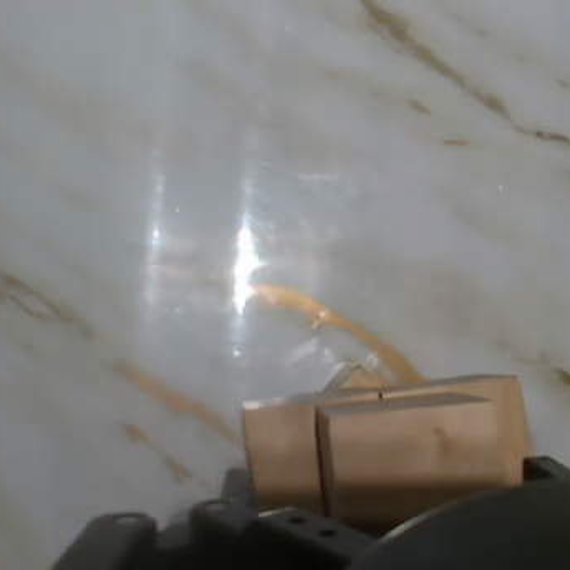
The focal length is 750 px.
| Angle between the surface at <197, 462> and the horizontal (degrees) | 0 |
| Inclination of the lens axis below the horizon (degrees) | 83 |
